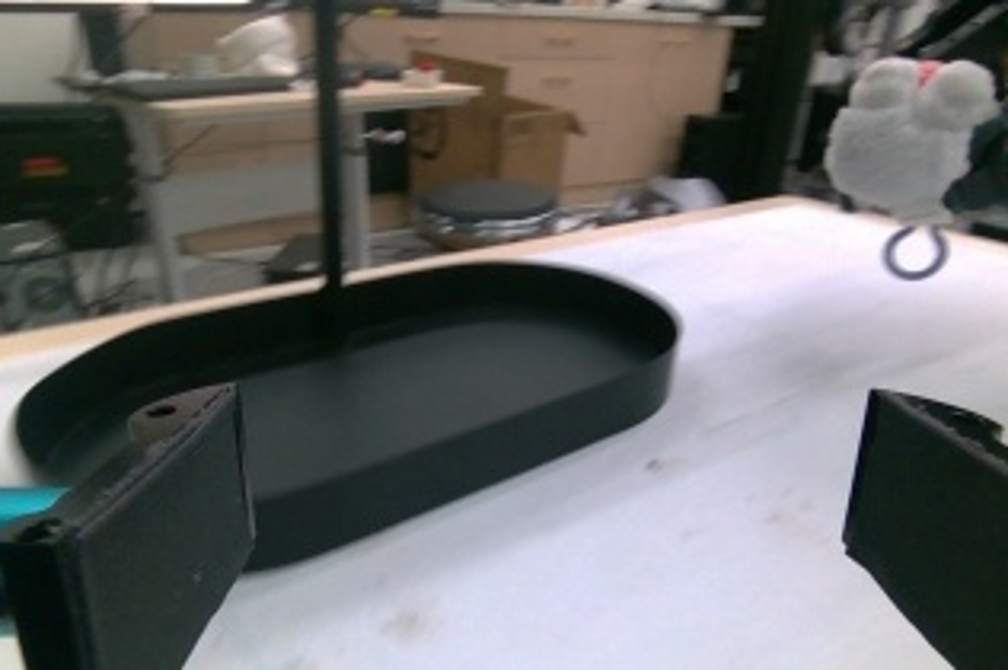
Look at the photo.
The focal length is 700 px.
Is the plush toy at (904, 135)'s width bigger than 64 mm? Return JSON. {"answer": false}
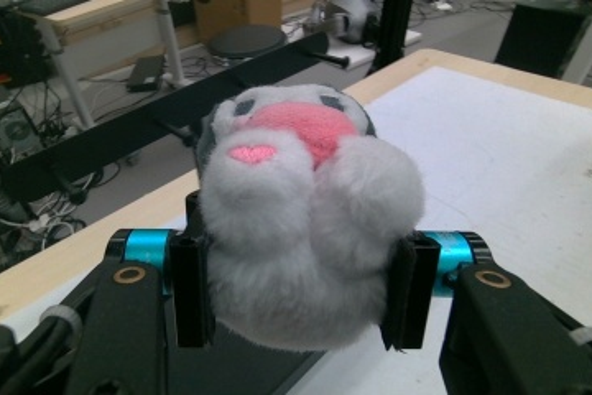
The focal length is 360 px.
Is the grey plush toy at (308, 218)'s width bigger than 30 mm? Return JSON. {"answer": true}
